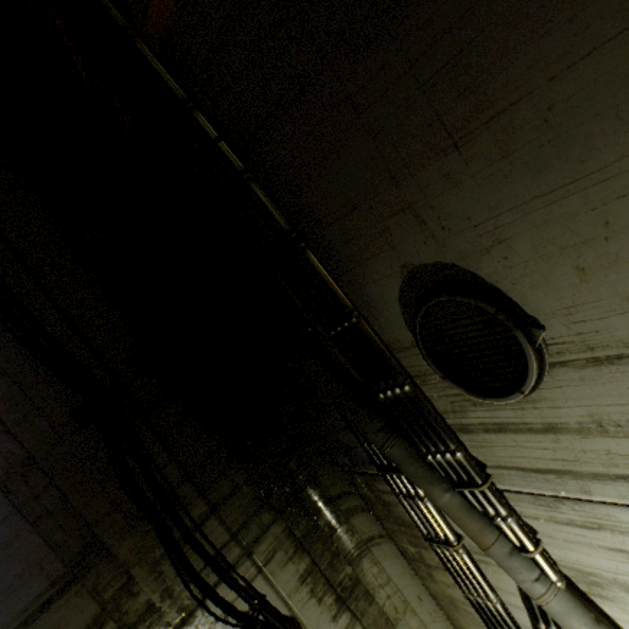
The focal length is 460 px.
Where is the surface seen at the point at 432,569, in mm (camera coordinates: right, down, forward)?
(1292, 2687, 4958)

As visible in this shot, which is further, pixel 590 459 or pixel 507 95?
pixel 590 459

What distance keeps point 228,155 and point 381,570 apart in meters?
4.90

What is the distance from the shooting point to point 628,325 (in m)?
1.94

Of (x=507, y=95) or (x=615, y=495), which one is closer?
(x=507, y=95)

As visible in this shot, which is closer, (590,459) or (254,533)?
(590,459)

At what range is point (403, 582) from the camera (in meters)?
5.52

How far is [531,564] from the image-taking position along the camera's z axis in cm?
326

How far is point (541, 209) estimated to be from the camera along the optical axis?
75.8 inches

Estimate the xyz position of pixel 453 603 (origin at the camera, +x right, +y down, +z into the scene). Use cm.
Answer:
(156, 313, 508)

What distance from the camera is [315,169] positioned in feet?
9.20

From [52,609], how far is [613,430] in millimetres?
4443

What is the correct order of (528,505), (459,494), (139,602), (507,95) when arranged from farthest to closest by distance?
(139,602), (459,494), (528,505), (507,95)

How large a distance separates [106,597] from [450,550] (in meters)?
3.00

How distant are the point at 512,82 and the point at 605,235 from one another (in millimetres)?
738

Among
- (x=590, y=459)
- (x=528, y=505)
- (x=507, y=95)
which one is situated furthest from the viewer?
(x=528, y=505)

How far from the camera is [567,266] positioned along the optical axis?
198 centimetres

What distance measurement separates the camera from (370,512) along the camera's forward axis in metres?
5.25

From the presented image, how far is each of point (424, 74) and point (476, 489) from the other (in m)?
2.72

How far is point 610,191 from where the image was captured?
5.51 feet

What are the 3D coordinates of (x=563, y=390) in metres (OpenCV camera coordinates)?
(1.37, 0.41, 2.40)

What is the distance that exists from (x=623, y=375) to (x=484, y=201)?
1.08m

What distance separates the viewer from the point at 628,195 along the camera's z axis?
1.64 meters
